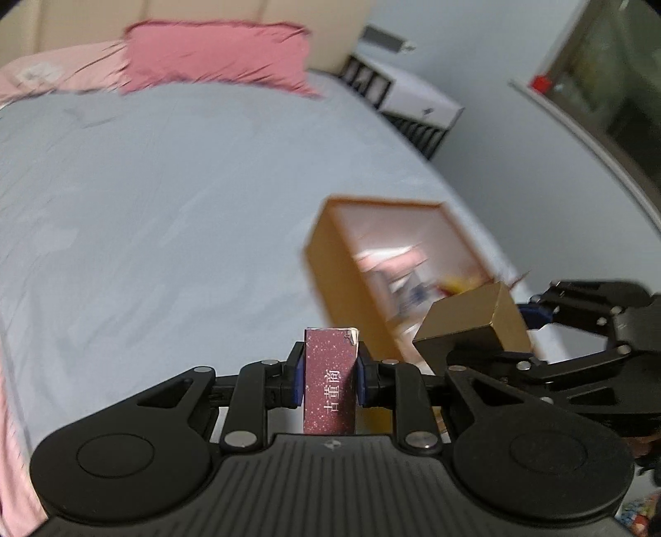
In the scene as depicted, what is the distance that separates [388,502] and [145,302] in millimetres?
374

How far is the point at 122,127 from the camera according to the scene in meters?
0.51

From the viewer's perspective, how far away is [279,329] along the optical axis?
0.38 m

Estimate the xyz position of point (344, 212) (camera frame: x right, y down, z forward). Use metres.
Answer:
(0.014, -0.090, 0.415)

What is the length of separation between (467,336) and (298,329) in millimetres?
264

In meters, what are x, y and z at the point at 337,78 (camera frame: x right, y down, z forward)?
(0.013, -0.908, 1.197)

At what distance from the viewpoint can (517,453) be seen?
49 millimetres

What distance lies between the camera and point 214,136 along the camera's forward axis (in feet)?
1.94

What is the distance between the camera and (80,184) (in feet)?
1.27

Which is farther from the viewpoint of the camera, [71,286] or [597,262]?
[597,262]

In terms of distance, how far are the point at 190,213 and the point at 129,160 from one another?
0.21m

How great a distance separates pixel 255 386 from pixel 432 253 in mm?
482

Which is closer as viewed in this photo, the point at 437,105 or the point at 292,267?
the point at 292,267

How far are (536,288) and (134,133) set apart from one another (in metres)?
1.65

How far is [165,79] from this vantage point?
68.5 centimetres

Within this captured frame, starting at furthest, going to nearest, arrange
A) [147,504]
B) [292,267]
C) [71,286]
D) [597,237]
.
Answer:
[597,237]
[292,267]
[71,286]
[147,504]

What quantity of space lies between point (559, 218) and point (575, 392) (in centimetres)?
141.6

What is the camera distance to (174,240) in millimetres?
399

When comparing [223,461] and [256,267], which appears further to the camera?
[256,267]

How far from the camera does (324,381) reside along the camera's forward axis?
12.6 cm

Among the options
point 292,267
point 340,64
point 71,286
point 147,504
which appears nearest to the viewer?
point 147,504

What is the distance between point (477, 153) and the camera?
1405 mm

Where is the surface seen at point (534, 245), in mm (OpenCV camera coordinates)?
(955, -160, 1253)
